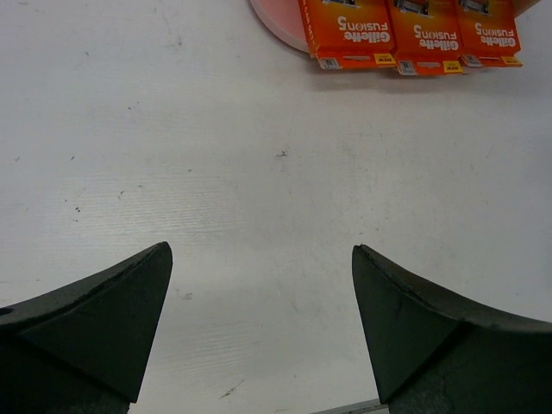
* **estimated depth of the spot at (200,353):** 13.3 in
* **camera depth of the spot at (172,112):** 14.2 in
* **farther object (the spot at (337,322) | the spot at (477,139)):** the spot at (477,139)
* **the spot at (68,67) range from camera:** 13.3 in
* **depth margin the spot at (473,28) over the spot at (99,24):** 3.2 in
* **distance the spot at (477,139) to the spot at (337,322):** 13.0 in
